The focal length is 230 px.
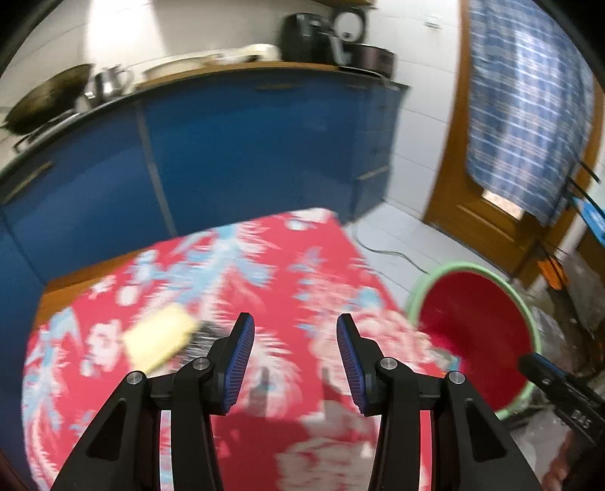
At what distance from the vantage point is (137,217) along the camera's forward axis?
0.447 metres

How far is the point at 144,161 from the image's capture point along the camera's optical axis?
39.4cm

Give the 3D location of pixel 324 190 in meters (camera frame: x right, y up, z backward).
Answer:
(0.109, 0.278, -0.925)

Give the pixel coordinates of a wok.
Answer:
(45, 102)

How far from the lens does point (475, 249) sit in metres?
1.106

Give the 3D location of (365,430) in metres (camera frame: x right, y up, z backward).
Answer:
(0.058, -0.147, -0.153)

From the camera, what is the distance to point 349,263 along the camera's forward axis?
29.4 cm

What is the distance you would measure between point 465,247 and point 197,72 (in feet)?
4.966

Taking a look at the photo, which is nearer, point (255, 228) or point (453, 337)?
point (255, 228)

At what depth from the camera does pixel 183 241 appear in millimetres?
325

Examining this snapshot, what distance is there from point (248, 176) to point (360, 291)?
0.505m

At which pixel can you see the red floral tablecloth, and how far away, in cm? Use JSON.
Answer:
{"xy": [265, 272], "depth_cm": 28.2}

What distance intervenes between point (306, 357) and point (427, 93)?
1342mm

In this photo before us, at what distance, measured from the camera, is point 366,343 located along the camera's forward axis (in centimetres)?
8.7

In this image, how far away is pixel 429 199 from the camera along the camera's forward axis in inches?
46.99

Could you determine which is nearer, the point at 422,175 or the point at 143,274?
the point at 143,274

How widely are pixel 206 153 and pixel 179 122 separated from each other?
0.368 feet

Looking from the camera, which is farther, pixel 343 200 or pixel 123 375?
pixel 343 200

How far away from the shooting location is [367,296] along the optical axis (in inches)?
10.05
